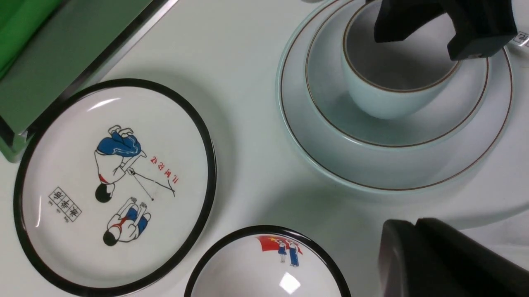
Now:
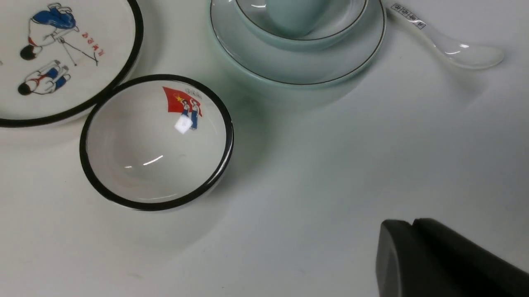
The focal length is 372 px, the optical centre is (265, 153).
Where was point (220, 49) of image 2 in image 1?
[303, 153]
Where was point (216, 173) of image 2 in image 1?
out of view
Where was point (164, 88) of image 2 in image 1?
[257, 237]
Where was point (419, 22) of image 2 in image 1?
out of view
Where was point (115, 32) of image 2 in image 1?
[183, 151]
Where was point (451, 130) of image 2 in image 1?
out of view
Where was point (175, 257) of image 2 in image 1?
out of view
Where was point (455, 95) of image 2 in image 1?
out of view
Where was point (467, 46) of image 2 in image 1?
out of view
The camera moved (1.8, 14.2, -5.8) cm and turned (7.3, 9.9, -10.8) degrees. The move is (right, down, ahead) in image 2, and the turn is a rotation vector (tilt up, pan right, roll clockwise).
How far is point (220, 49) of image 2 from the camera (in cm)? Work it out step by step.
In image 1: (303, 153)
Lens distortion: small
Corrected for the turn = (303, 153) rotated by (-7.3, -9.9, 10.8) degrees = (234, 202)
Shift in y = 202 - 49 = 153 px
Pixels from centre = 202 - 153 = 49 px
Depth = (focal length * move down - pixels from centre * move ahead) / shift = (372 * 14.2 - 49 * (-5.8)) / 153 = (5282.4 - (-284.2)) / 153 = 5566.6 / 153 = 36.4 cm
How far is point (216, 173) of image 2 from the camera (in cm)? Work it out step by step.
In image 1: out of view, so can't triangulate
Depth ~ 27.4 cm
